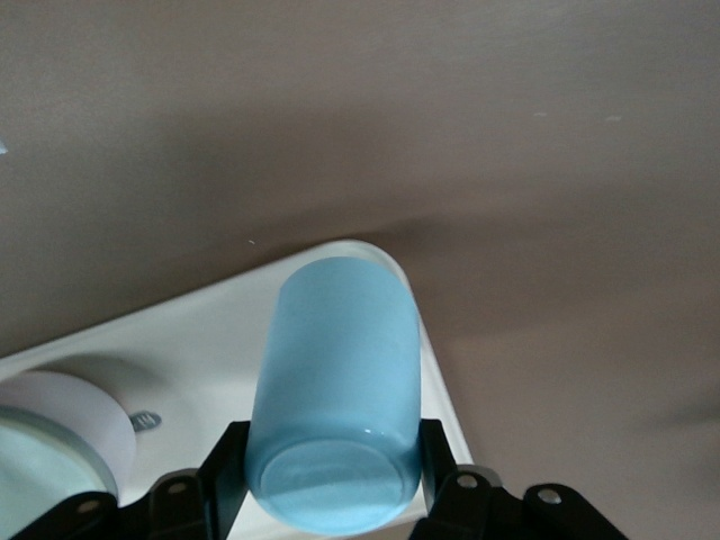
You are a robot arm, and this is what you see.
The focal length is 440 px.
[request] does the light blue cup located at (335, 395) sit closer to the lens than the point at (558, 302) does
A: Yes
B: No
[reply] A
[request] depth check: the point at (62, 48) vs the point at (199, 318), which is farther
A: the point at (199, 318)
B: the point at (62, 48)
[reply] A
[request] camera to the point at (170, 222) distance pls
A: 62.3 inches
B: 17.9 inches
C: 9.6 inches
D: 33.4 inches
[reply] C
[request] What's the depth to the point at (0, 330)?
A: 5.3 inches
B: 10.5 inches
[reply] B
